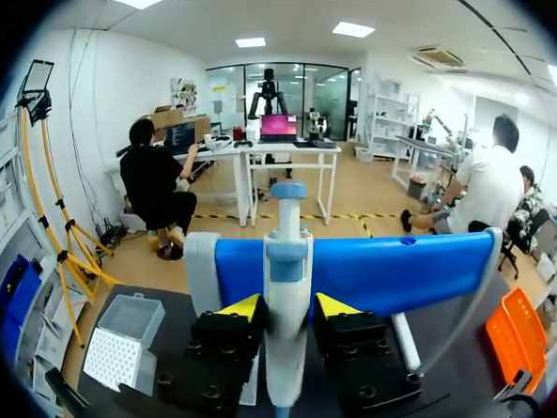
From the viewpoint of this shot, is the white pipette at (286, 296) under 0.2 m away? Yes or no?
yes
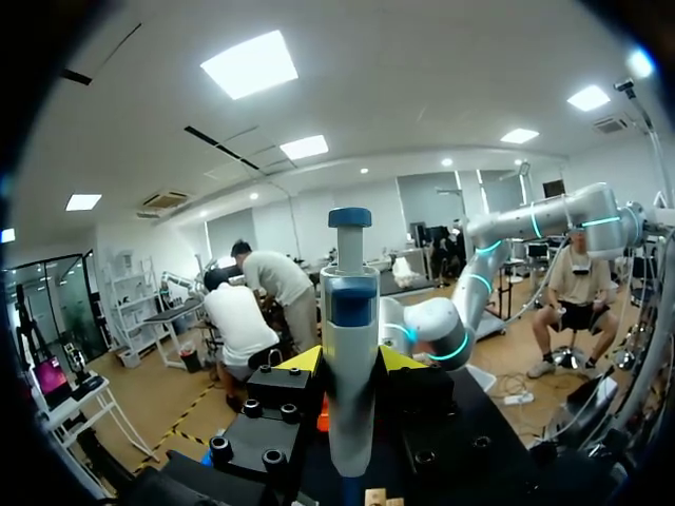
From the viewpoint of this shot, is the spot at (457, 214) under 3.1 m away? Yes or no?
no
